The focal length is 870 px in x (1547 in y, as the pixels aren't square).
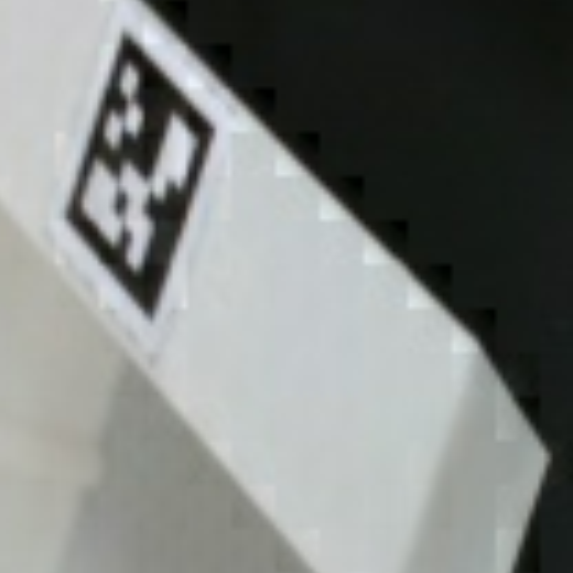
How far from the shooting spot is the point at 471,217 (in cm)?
21.8

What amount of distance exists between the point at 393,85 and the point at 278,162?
10.5 centimetres

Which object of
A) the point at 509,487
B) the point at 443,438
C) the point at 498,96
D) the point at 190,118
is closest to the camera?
the point at 443,438

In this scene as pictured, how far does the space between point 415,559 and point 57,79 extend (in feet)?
0.243

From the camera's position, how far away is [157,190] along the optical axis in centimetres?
13.9

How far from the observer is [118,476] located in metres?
0.247

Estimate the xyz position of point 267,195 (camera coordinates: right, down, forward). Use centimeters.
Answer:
(-0.3, -0.8, 13.2)

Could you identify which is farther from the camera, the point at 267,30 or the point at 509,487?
the point at 267,30

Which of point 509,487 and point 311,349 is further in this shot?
point 509,487

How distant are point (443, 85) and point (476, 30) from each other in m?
0.011

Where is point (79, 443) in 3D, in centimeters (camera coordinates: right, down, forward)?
(-5.6, 2.4, 24.2)

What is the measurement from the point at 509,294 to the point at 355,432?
0.334 ft

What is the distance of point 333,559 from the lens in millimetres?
121

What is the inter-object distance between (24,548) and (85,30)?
114 millimetres

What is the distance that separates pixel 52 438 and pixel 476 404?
139 millimetres

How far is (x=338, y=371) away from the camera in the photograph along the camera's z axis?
0.124 m

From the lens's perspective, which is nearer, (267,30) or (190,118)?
(190,118)

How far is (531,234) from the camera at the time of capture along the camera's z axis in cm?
21.2

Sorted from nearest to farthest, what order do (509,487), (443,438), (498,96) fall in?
1. (443,438)
2. (509,487)
3. (498,96)

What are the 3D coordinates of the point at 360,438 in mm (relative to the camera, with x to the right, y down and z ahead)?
(10, 12, 122)

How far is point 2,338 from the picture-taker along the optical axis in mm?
207

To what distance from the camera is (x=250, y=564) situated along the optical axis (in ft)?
0.754

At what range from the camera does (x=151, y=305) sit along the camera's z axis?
0.138m
